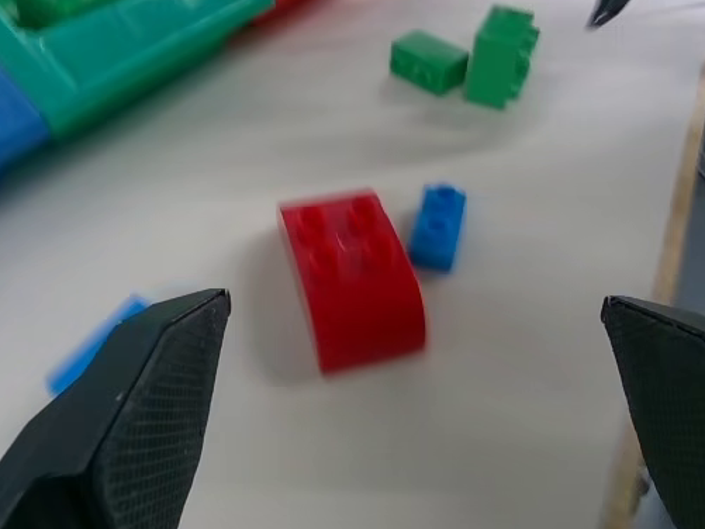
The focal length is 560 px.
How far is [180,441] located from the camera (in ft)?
0.251

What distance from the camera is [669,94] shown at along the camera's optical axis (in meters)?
0.249

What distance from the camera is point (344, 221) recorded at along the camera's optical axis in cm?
17.1

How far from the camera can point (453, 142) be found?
22.6cm

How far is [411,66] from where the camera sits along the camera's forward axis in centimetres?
25.4

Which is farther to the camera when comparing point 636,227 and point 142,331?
point 636,227

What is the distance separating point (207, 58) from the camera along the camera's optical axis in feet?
0.873

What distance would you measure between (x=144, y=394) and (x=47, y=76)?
0.165m

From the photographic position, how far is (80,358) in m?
0.142

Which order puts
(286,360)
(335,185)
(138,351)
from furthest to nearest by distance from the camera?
1. (335,185)
2. (286,360)
3. (138,351)

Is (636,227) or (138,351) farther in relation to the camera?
(636,227)

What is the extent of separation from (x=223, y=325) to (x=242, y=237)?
3.55 inches

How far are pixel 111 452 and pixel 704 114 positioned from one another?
0.269 meters

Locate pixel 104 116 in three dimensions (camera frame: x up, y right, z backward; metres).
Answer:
(0.061, -0.101, -0.231)

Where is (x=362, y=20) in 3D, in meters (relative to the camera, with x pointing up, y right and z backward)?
(0.129, 0.005, -0.295)

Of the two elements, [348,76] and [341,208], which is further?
[348,76]

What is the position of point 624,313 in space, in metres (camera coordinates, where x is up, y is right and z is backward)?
(-0.009, 0.048, -0.095)

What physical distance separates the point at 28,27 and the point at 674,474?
0.818ft

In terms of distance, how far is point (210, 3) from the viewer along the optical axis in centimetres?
23.5

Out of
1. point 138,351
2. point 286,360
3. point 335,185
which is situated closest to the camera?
point 138,351

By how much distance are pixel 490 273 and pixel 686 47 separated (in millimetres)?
201

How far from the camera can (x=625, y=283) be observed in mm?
174
